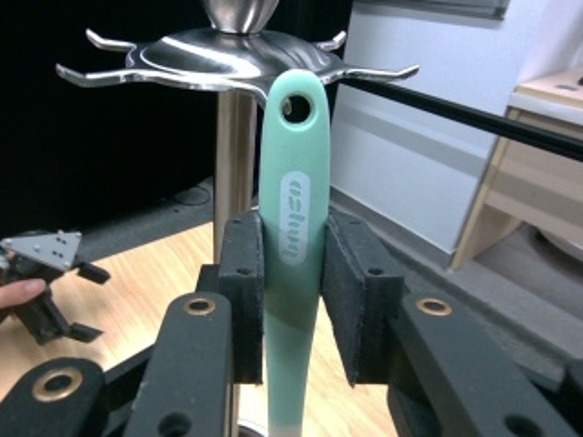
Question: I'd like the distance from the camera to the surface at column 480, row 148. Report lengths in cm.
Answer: Roughly 145.4 cm

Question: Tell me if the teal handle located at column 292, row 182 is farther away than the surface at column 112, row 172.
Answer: Nope

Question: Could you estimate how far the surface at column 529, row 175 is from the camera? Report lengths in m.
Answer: Roughly 1.397 m

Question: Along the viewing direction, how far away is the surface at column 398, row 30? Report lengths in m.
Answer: Roughly 1.529 m

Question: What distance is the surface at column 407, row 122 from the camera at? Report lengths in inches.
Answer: Roughly 64.6 in

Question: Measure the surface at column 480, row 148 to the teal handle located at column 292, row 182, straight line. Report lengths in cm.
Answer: Roughly 153.1 cm

